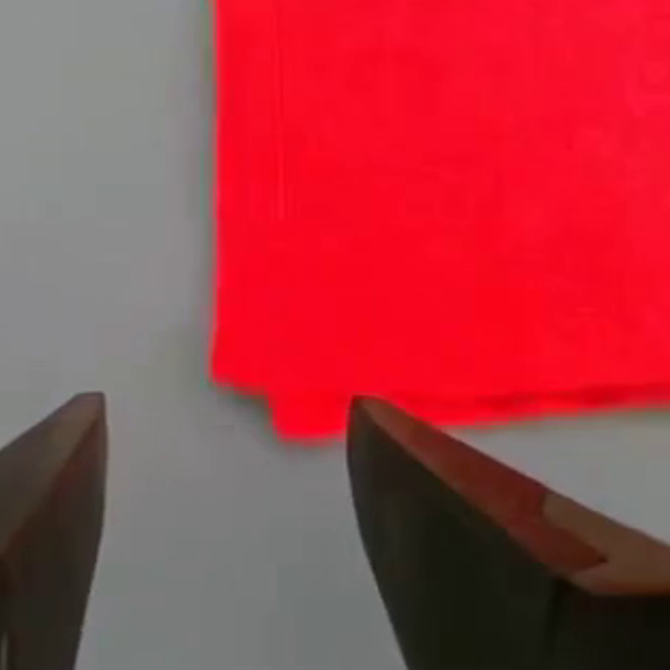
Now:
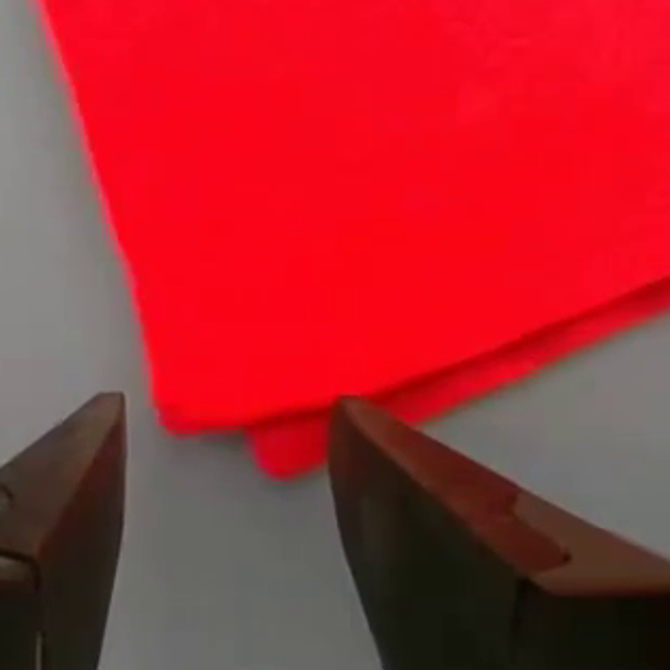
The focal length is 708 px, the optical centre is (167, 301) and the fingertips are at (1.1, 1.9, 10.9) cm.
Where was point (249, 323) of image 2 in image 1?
[308, 325]
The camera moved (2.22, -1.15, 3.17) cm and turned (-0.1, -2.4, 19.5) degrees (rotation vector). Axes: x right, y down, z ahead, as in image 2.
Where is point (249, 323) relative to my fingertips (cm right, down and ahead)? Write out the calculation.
Match in image 1: (308, 325)
Lens distortion: small
Corrected for the turn = (308, 325) rotated by (0.1, 2.4, -19.5) degrees = (338, 270)
Parallax in x = 338 − 249 = 89 px
Pixels from centre = 338 − 167 = 171 px
Depth = (focal length × move right − pixels from centre × move ahead) ÷ parallax = (708 × 2.22 − 171 × 3.17) ÷ 89 = (1571.76 − 542.07) ÷ 89 = 1029.69 ÷ 89 = 11.6 cm
Right of the camera = (x − centre x) × depth ÷ focal length = (249 − 167) × 11.6 ÷ 708 = 1.3 cm
Down from the camera = (y − centre y) × depth ÷ focal length = (323 − 301) × 11.6 ÷ 708 = 0.4 cm
From the fingertips = (right, down, depth) − fingertips = (1.3, 0.4, 11.6) − (1.1, 1.9, 10.9) = (0.2, -1.5, 0.7) cm
Would the fingertips close on that exact spot? maybe
